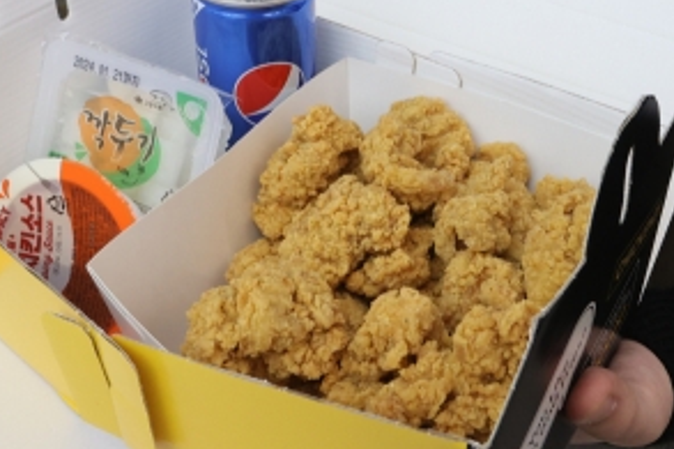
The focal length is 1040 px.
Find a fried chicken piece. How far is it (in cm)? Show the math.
Pixel: (484, 367)
Edge pixels: (458, 434), (507, 307)
Span in pixels = √((507 - 458)² + (434 - 307)²) = 136 px
Real span ≈ 4.8 cm
Depth = focal length × real span / span in pixels = 1040 × 4.8 / 136 = 36.7 cm
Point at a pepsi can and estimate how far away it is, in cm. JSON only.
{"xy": [254, 31], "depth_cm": 45.2}
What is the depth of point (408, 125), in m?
0.468
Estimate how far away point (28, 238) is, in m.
0.436
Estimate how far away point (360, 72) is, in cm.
49.7
